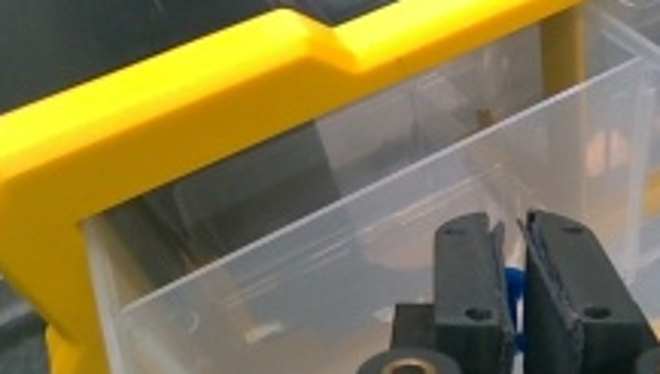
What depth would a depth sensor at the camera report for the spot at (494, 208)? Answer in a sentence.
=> The spot at (494, 208) lies at roughly 5.5 inches from the camera.
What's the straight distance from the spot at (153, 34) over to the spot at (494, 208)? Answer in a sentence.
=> The vector from the spot at (153, 34) to the spot at (494, 208) has a length of 3.1 inches.
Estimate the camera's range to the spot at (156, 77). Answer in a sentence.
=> The scene depth at the spot at (156, 77) is 5.1 inches.
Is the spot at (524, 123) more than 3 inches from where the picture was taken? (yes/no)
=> yes
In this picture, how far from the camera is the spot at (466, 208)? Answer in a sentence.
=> From the viewpoint of this photo, the spot at (466, 208) is 5.5 inches away.
